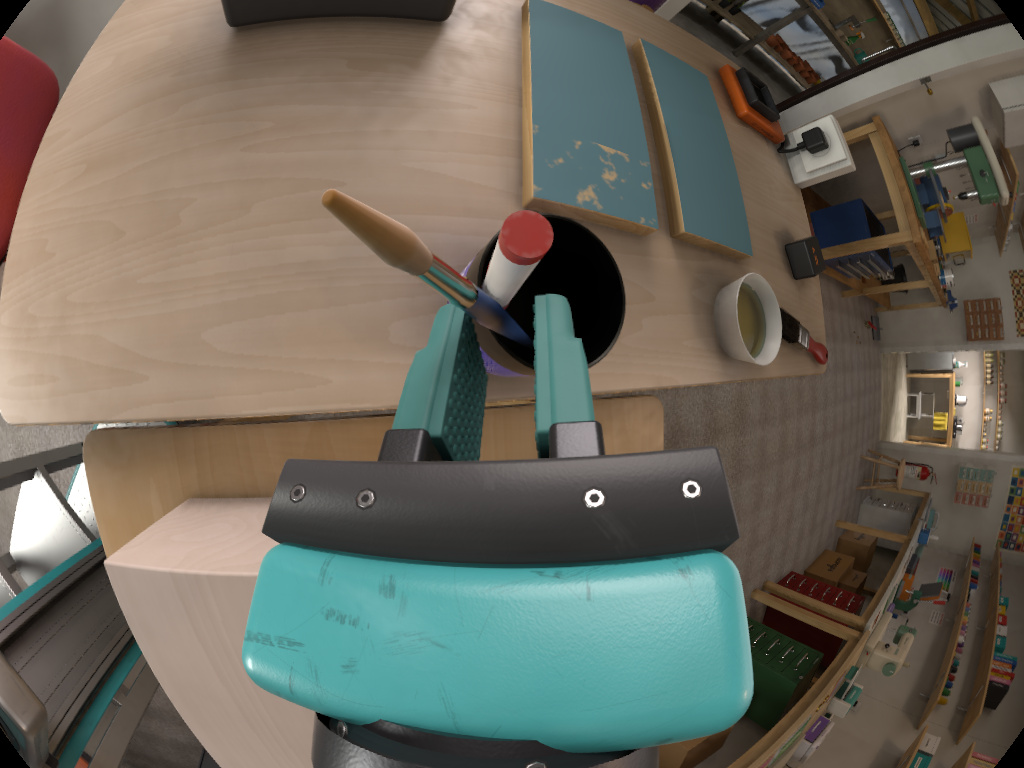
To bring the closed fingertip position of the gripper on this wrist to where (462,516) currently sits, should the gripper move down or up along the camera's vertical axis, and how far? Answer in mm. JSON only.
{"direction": "down", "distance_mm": 38}

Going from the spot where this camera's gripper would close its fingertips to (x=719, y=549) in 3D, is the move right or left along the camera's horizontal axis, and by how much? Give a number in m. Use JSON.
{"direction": "right", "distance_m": 0.039}

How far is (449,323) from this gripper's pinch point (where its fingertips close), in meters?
0.027

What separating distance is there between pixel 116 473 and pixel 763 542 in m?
2.393

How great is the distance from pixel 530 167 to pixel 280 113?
0.663ft

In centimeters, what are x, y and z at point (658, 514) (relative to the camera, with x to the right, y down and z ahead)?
(2.5, 2.2, 5.7)

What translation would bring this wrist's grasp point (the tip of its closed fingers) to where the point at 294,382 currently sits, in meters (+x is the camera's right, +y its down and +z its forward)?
(-0.136, 0.014, 0.077)

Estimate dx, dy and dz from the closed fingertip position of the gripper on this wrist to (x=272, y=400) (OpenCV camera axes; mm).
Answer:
(-151, 26, 71)

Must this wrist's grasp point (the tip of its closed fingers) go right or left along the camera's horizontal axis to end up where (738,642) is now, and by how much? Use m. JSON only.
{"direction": "right", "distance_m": 0.036}

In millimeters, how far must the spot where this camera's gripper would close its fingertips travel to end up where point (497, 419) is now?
173

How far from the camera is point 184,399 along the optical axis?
17.8cm

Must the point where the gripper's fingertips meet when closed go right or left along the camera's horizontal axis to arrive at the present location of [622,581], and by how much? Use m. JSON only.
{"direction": "right", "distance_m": 0.018}

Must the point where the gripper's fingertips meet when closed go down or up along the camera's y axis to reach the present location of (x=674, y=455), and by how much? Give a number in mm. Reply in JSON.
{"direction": "down", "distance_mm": 29}

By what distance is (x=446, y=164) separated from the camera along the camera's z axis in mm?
239

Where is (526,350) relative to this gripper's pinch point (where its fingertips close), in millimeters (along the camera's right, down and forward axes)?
(11, -8, 130)

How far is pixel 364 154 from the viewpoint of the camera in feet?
0.712

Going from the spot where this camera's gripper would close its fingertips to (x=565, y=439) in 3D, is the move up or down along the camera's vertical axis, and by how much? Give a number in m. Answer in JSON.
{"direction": "down", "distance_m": 0.027}

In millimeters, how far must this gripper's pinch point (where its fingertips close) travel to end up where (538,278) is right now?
148

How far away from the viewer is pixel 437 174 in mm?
237

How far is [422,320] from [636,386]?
0.179m
